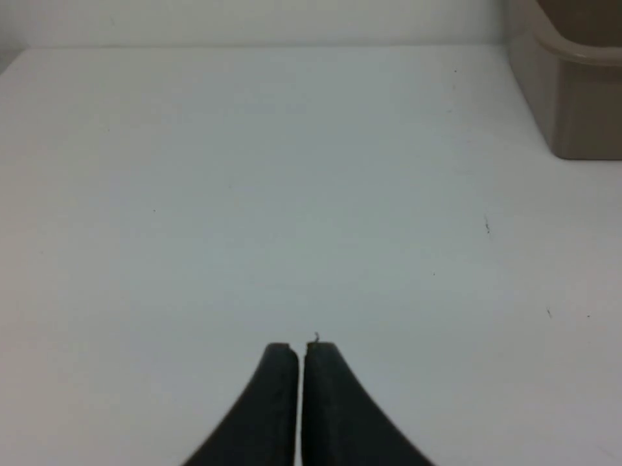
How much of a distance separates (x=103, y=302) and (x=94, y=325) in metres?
0.02

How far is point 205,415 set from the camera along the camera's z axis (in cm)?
25.5

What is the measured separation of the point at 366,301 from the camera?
12.04 inches

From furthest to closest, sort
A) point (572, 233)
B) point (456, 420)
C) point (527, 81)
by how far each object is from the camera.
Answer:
point (527, 81) → point (572, 233) → point (456, 420)

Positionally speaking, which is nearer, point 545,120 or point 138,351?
point 138,351

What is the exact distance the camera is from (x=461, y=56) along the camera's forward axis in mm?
527

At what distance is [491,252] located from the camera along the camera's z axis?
334 millimetres

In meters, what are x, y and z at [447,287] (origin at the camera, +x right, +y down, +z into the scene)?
(0.072, 0.029, 0.314)

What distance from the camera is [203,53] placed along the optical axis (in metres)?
0.54

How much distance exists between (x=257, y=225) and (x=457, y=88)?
0.23 m

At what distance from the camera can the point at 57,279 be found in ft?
1.05

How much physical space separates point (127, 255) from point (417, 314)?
0.17m

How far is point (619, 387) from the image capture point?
26.7cm

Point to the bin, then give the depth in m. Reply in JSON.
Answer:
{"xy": [617, 110], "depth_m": 0.365}

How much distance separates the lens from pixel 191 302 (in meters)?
0.31

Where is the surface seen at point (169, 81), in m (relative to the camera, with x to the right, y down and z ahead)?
(-0.121, -0.129, 0.497)

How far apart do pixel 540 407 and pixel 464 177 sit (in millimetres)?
172

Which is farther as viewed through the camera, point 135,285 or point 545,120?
point 545,120
